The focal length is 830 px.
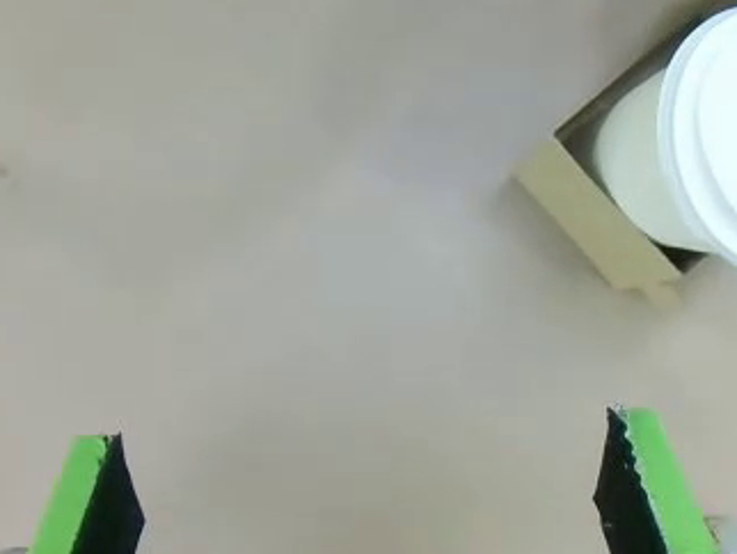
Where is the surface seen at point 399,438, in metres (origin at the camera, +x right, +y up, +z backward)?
(0.016, -0.081, -0.412)

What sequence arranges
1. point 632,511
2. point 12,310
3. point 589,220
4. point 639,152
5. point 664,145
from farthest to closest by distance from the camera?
1. point 12,310
2. point 589,220
3. point 639,152
4. point 664,145
5. point 632,511

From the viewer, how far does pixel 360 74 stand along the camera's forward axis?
425mm

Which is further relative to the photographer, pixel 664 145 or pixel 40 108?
pixel 40 108

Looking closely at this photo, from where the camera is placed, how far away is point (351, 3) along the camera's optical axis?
0.428 meters

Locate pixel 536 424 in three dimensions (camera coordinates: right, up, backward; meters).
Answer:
(0.086, -0.076, -0.414)

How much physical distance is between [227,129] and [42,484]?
0.212m

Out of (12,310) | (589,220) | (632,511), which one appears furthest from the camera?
(12,310)

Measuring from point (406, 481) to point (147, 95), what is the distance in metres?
0.242

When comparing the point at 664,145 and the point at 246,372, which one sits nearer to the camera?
the point at 664,145

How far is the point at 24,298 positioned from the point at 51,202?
53 millimetres

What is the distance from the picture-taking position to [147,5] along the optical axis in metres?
0.425

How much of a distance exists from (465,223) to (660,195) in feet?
0.496

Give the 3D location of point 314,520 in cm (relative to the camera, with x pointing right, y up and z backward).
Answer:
(-2.7, -12.4, -40.8)

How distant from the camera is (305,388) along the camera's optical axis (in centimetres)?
41.3

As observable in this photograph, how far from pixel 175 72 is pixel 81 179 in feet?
0.249

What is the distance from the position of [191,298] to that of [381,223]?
0.341ft

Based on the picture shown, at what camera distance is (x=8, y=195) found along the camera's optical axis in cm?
41.6

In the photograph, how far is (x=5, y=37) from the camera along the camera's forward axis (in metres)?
0.423

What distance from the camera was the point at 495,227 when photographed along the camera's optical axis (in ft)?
1.381

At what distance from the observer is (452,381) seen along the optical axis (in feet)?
1.361

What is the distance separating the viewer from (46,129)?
1.375 feet

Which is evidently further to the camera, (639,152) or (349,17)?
(349,17)
